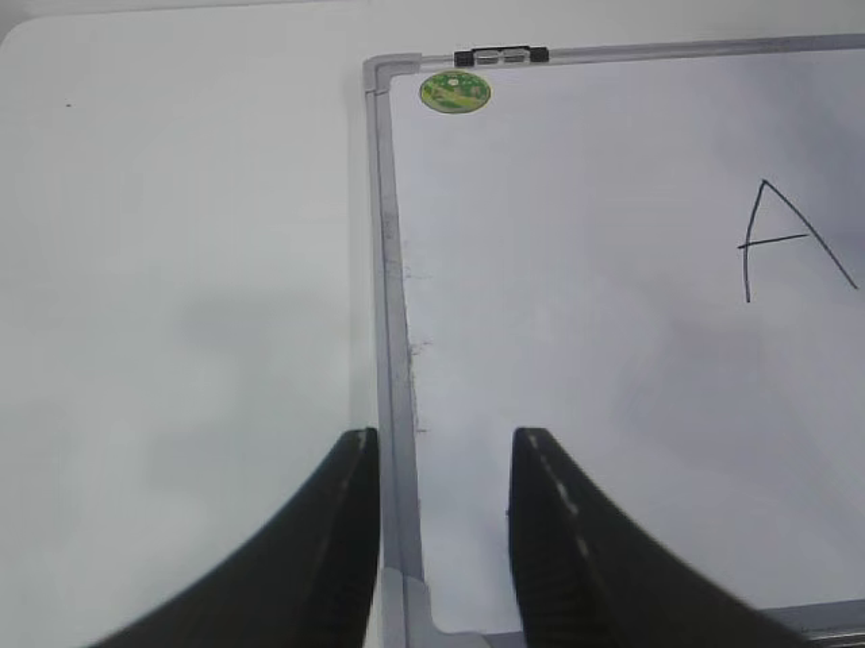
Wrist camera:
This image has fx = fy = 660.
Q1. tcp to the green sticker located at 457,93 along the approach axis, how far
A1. Around 0.445 meters to go.

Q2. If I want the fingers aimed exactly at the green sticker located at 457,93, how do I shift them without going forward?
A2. Slide 0.013 meters to the right and 0.041 meters up.

